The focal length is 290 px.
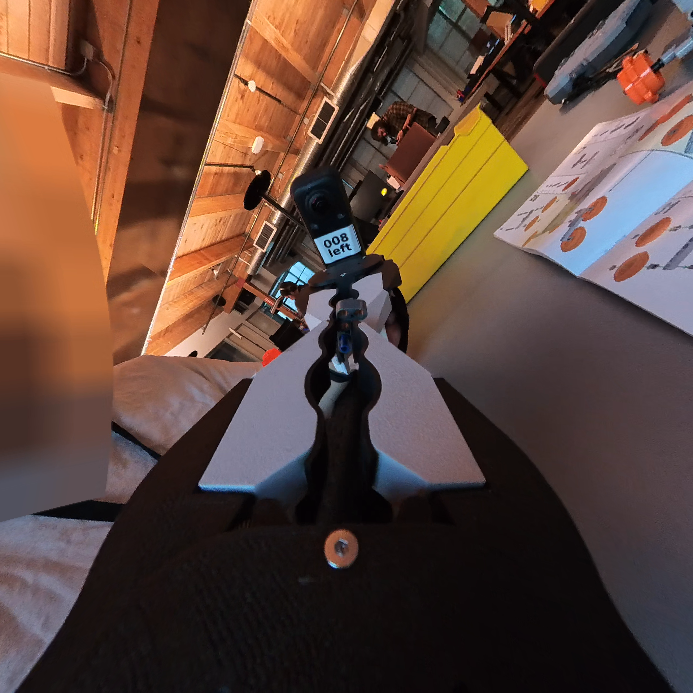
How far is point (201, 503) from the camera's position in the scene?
0.061 metres

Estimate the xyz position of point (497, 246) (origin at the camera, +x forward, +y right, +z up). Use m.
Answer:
(0.319, 0.165, 0.110)

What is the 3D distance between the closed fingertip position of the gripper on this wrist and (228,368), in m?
0.353

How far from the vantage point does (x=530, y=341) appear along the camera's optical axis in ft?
0.611

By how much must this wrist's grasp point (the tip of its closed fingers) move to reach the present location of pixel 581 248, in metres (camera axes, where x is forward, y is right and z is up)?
(0.029, 0.149, 0.048)

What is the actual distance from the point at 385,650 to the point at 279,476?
3.5 cm

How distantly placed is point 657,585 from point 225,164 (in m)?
5.623

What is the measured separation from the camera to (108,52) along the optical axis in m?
2.196

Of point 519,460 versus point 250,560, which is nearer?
point 250,560

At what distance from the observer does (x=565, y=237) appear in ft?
0.631

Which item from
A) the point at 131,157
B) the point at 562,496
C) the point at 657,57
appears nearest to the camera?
the point at 562,496

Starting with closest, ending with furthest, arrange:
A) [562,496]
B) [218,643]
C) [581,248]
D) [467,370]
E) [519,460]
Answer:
1. [218,643]
2. [519,460]
3. [562,496]
4. [581,248]
5. [467,370]

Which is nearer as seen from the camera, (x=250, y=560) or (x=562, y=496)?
(x=250, y=560)

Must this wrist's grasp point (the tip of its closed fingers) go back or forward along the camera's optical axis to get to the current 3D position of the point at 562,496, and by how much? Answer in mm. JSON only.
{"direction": "back", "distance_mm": 36}

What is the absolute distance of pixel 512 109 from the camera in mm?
4593

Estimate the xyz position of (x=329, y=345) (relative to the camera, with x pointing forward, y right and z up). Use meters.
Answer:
(0.126, -0.007, 0.000)

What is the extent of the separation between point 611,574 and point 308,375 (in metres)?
0.116

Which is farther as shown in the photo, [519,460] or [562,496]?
[562,496]

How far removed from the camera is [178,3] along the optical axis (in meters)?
2.194

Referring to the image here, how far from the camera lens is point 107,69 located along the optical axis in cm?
224.5

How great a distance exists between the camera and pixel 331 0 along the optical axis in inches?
172.52

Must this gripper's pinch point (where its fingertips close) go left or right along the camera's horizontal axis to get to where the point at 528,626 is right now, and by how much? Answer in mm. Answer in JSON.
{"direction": "right", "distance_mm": 28}

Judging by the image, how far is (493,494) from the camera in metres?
0.062

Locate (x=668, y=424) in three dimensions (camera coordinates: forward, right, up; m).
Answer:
(0.102, 0.113, -0.027)

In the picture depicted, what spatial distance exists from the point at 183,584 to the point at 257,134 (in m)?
5.955

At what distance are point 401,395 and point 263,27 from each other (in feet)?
16.564

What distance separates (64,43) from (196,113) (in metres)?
0.993
